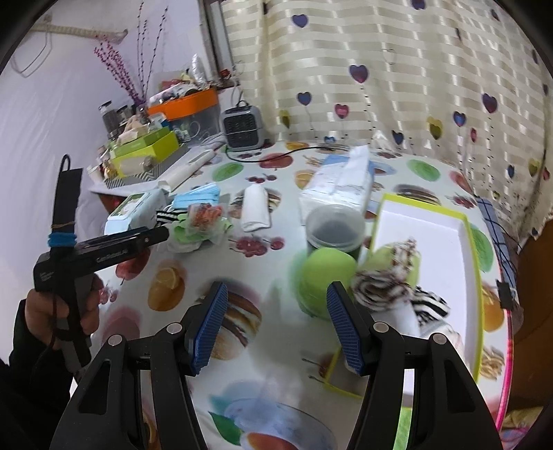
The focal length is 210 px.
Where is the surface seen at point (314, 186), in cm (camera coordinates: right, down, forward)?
(5.1, -6.0, 27.3)

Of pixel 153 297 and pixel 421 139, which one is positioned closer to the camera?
pixel 153 297

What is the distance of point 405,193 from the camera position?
34.2cm

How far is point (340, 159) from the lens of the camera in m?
0.32

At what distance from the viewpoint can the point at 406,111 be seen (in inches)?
18.57

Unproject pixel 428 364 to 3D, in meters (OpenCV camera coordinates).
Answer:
(0.056, 0.048, 0.051)

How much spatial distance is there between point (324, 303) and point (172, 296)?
0.654 feet

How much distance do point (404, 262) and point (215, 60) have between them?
3.118 feet

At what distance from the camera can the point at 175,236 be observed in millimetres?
280

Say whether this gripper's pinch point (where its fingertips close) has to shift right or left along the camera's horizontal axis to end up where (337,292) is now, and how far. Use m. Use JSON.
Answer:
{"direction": "right", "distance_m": 0.031}

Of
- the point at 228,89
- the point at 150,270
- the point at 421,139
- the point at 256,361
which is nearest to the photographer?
the point at 256,361

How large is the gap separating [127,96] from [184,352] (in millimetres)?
1369

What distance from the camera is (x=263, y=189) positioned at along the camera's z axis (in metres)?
0.38

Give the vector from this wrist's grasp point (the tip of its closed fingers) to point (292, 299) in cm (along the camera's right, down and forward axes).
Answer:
(1.9, 3.9, 10.3)

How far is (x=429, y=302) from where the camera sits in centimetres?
13.6

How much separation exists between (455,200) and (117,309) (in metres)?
0.62

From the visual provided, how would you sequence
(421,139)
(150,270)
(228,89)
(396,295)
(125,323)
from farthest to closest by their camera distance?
(228,89) → (421,139) → (150,270) → (125,323) → (396,295)

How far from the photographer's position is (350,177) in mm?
248

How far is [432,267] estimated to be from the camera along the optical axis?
219mm

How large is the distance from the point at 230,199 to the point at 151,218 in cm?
16.4

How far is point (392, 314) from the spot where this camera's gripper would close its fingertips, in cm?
10.1

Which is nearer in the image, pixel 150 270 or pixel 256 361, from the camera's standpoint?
pixel 256 361

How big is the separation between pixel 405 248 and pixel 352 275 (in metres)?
0.06

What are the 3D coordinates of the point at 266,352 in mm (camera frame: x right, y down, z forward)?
(-9, 121, 189)

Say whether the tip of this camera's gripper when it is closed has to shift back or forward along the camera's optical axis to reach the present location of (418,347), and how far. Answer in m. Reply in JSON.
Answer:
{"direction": "back", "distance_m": 0.067}

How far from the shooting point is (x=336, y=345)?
18.4 centimetres
